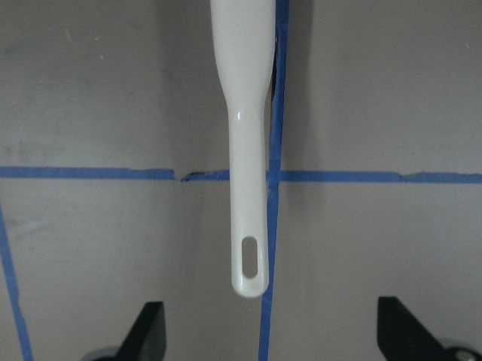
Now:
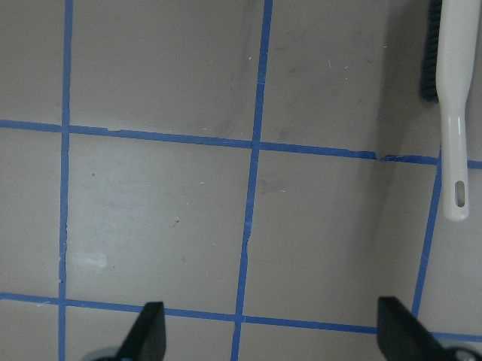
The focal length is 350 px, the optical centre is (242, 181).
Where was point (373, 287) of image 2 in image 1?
[202, 343]
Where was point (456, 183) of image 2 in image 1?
[244, 240]
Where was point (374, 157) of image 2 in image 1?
[172, 177]
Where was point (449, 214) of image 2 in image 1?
[236, 290]
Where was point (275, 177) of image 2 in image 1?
[28, 216]
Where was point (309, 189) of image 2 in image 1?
[83, 229]
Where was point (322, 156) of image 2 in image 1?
[92, 180]
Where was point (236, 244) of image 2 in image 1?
out of view
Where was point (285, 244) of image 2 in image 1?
[68, 302]
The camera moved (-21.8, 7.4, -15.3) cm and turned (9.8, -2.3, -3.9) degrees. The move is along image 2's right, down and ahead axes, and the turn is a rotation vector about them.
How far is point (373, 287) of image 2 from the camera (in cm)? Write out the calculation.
Match in image 1: (202, 343)
Lens distortion: small
With the camera's turn undone = (202, 343) rotated by (-9.8, 2.3, 3.9) degrees = (199, 419)
Parallax in x = 199 - 373 = -174 px
Pixels from centre = 199 - 242 = -43 px
Depth = (focal length · move right - pixels from centre · move ahead) / parallax = (350 · (-21.8) - (-43) · (-15.3)) / (-174) = (-7630 - 657.9) / (-174) = -8287.9 / (-174) = 47.6 cm
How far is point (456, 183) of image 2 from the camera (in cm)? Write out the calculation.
Match in image 1: (244, 240)
Lens distortion: small
With the camera's turn undone = (244, 240) rotated by (-9.8, 2.3, 3.9) degrees = (252, 305)
Parallax in x = 252 - 456 = -204 px
Pixels from centre = 252 - 242 = 10 px
Depth = (focal length · move right - pixels from centre · move ahead) / parallax = (350 · (-21.8) - 10 · (-15.3)) / (-204) = (-7630 - (-153)) / (-204) = -7477 / (-204) = 36.7 cm
